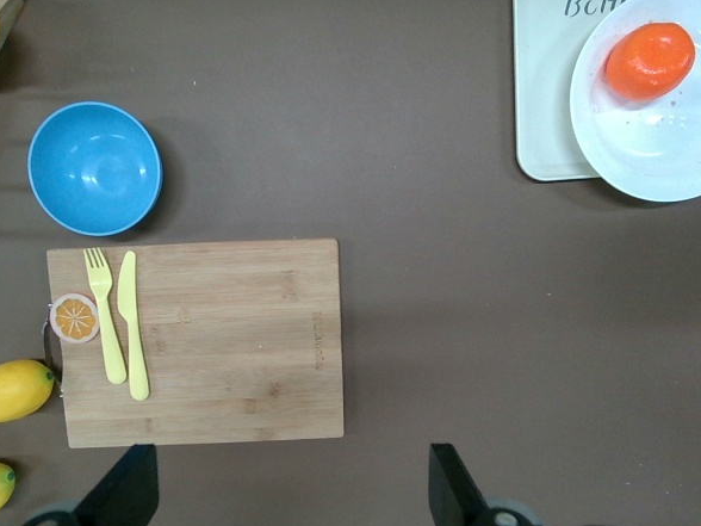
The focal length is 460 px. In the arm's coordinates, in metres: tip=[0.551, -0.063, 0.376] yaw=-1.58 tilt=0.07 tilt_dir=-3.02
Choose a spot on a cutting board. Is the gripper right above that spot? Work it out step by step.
Cutting board: at (241, 316)
Where the gripper would land: (311, 284)
Gap right in the image ≈ -0.082 m
Gap up in the image ≈ -0.036 m
Image right, in the arm's axes = (cos(yaw), sin(yaw)) = (cos(-1.58), sin(-1.58)) = (-0.009, -1.000)
Image up, in the arm's axes = (-sin(yaw), cos(yaw)) = (1.000, -0.009)
Move = gap right × image right + gap up × image up = -0.082 × (-0.009, -1.000) + (-0.036) × (1.000, -0.009) = (-0.035, 0.082) m
Target = tip + move = (0.551, -0.063) + (-0.035, 0.082) = (0.516, 0.019) m
Length of the move = √((-0.035)² + 0.082²) = 0.089 m
Lined up (within 0.02 m)? 0.089 ≥ 0.02, so no
